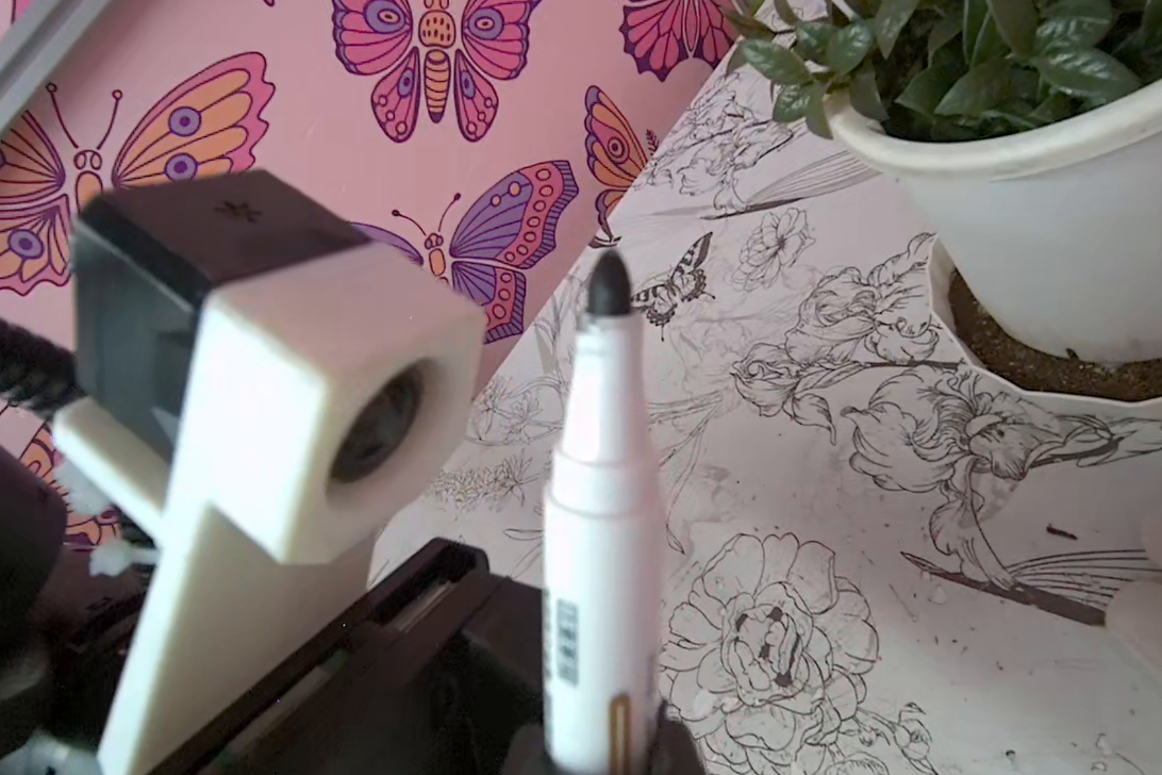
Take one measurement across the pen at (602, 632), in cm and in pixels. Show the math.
Physical span ~ 1.2 cm
Edges: (545, 632), (658, 632)
Apparent span = 658 - 545 = 113 px
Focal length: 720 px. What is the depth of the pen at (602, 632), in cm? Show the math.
Distance = focal length * physical span / apparent span = 720 * 1.2 / 113 = 7.6 cm
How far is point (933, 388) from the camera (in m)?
0.355
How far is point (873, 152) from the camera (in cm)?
25.6
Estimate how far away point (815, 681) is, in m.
0.319
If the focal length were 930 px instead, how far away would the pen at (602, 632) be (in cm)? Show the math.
Distance = focal length * physical span / apparent span = 930 * 1.2 / 113 = 9.9 cm
